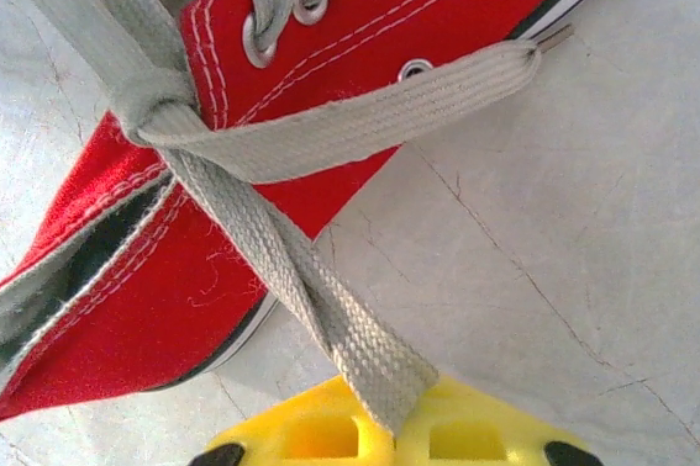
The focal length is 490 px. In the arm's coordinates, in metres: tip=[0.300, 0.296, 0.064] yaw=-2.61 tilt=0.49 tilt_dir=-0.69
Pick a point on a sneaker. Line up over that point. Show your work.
Sneaker: at (375, 11)
Spot straight below the gripper: (424, 329)
Error right in the picture ≈ -0.003 m
Error up in the picture ≈ 0.075 m
Picture right, in the arm's axes = (cos(yaw), sin(yaw)) = (cos(-2.61), sin(-2.61)) = (-0.862, -0.507)
Picture up, in the arm's axes = (-sin(yaw), cos(yaw)) = (0.507, -0.862)
Move = error right × picture right + error up × picture up = -0.003 × (-0.862, -0.507) + 0.075 × (0.507, -0.862) = (0.041, -0.063) m
Goal = tip + move = (0.300, 0.296) + (0.041, -0.063) = (0.341, 0.233) m
Distance to move = √(0.041² + (-0.063)²) = 0.075 m
Already lined up (within 0.02 m)? 0.075 ≥ 0.02, so no
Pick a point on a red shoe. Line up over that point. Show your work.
Red shoe: at (132, 295)
Spot straight below the gripper: (424, 329)
Error right in the picture ≈ -0.054 m
Error up in the picture ≈ 0.019 m
Picture right, in the arm's axes = (cos(yaw), sin(yaw)) = (cos(-2.61), sin(-2.61)) = (-0.862, -0.507)
Picture up, in the arm's axes = (-sin(yaw), cos(yaw)) = (0.507, -0.862)
Move = error right × picture right + error up × picture up = -0.054 × (-0.862, -0.507) + 0.019 × (0.507, -0.862) = (0.056, 0.011) m
Goal = tip + move = (0.300, 0.296) + (0.056, 0.011) = (0.356, 0.307) m
Distance to move = √(0.056² + 0.011²) = 0.057 m
Already lined up (within 0.02 m)? 0.057 ≥ 0.02, so no
